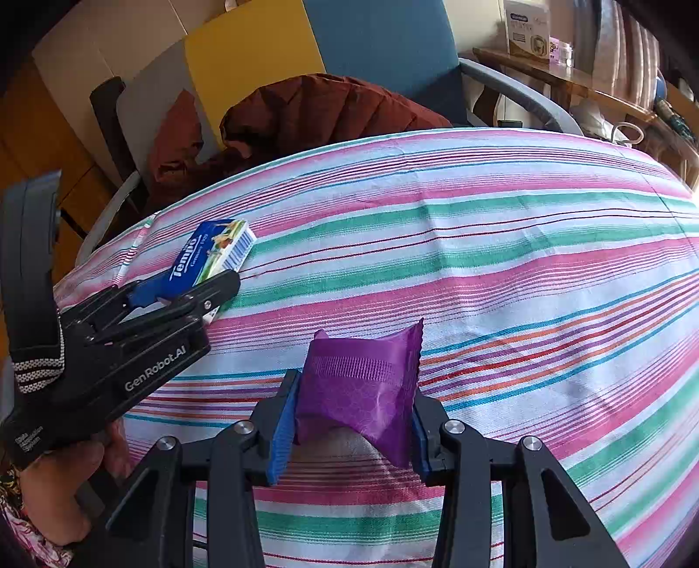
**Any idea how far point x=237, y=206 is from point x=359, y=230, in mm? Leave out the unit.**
133

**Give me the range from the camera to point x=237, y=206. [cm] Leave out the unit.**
23.0

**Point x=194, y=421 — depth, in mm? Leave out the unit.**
130

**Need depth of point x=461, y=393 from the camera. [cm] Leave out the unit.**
11.1

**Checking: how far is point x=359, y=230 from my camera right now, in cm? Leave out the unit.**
17.6

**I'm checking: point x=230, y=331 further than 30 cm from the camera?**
Nope

